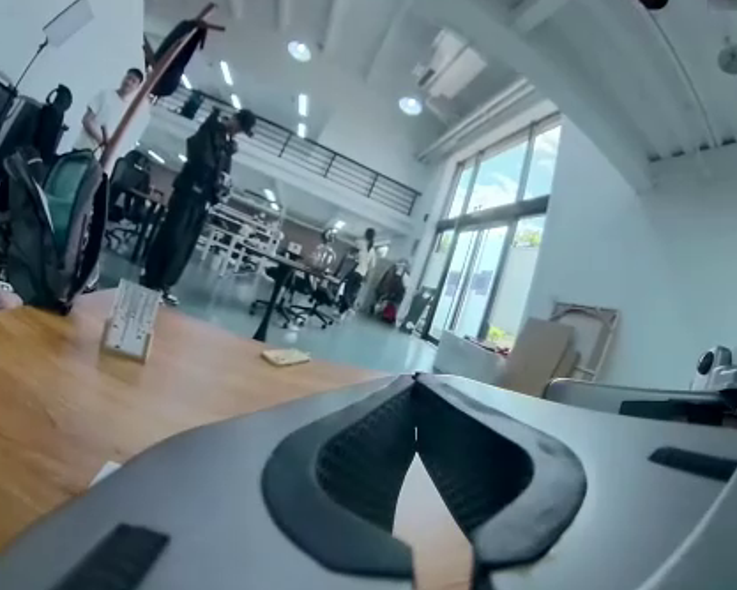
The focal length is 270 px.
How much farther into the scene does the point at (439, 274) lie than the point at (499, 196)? Approx. 0.96 m.
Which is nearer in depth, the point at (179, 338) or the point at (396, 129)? The point at (179, 338).
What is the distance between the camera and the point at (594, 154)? Approx. 2.16 m.
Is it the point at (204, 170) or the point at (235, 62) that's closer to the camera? The point at (204, 170).
